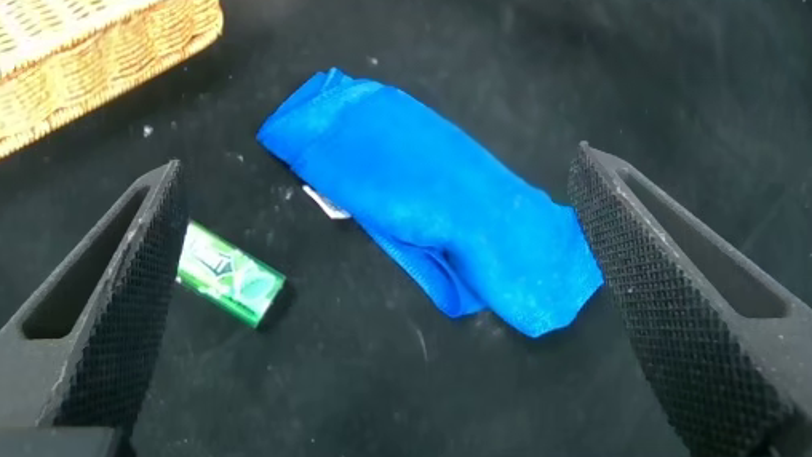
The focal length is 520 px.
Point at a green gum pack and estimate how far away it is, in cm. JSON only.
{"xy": [227, 275], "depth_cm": 26.6}
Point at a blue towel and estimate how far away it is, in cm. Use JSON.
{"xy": [443, 214], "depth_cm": 26.9}
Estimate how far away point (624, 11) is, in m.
0.440
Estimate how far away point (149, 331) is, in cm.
9.5
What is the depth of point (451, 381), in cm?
28.6
